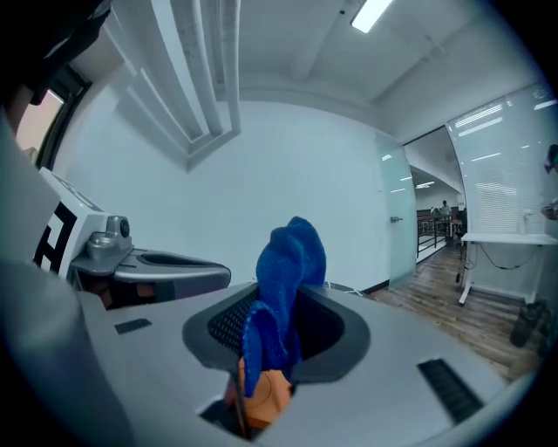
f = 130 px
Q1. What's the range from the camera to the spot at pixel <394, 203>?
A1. ~154.2 cm.

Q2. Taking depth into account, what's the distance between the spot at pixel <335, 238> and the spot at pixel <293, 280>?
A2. ~140.8 cm.

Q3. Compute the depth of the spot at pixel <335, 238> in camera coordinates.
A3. ~135.8 cm.

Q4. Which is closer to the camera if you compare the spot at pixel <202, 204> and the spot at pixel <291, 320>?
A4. The spot at pixel <291, 320>.

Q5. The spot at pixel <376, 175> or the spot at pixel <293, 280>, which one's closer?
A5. The spot at pixel <293, 280>.

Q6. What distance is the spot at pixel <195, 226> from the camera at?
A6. ~113.3 cm.

